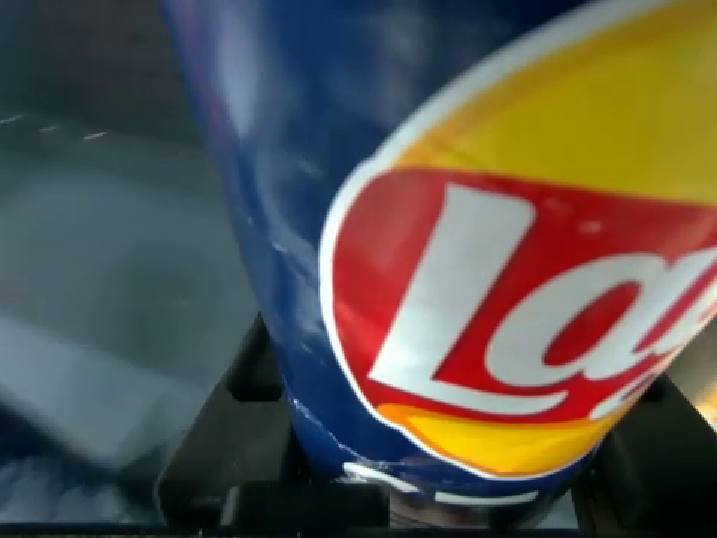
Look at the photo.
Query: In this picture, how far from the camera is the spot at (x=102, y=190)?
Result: 0.494m
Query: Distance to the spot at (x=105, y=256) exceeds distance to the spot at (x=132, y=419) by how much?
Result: 0.116m
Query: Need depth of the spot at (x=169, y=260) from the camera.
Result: 0.440m
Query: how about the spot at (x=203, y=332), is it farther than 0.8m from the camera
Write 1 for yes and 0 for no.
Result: 0
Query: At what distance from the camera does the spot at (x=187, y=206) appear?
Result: 0.474m
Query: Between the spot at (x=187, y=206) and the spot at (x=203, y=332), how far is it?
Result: 0.149m
